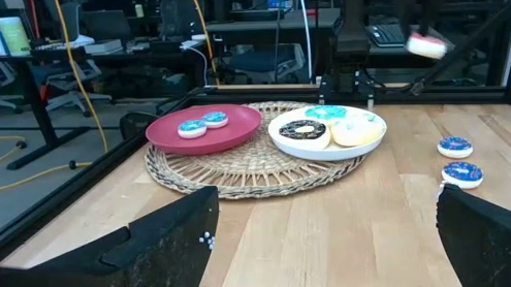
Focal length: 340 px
Query: how far forward must the claw go to be level with the blue-iced donut at column 462, row 174
[millimetres] Use a full sentence.
Result: Counting only the direction the gripper points, the blue-iced donut at column 462, row 174 is ahead of the jaw tips by 298 mm.
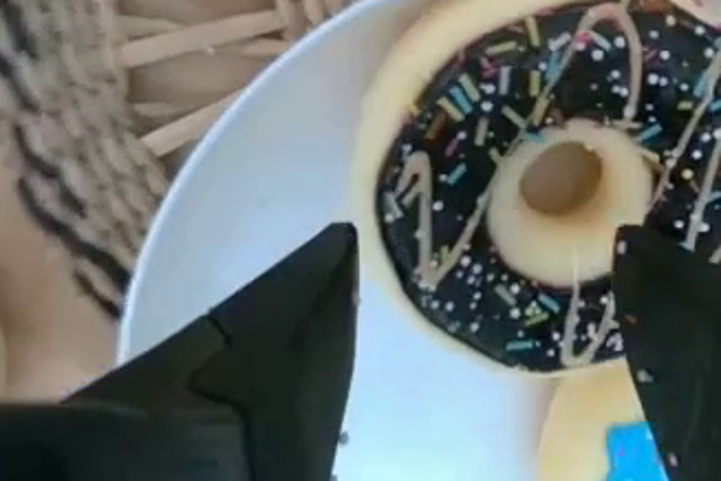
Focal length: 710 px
Query: how far forward must the claw go to be level with the donut at column 569, row 122
[millimetres] Use a full sentence.
Result: Counting only the direction the gripper points, the donut at column 569, row 122 is ahead of the jaw tips by 23 mm.
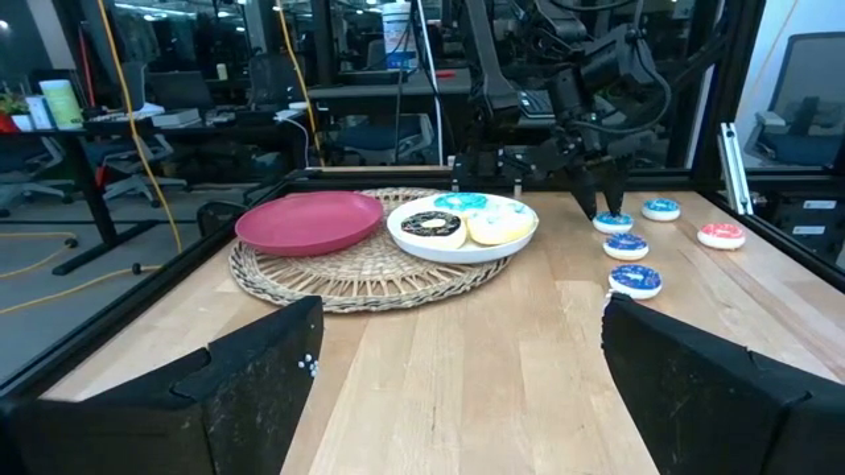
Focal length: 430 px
Query: how far forward must the claw go to be level with the dark chocolate donut at column 412, row 224
[millimetres] Use a full sentence.
Result: Counting only the direction the gripper points, the dark chocolate donut at column 412, row 224 is ahead of the jaw tips by 412 mm.
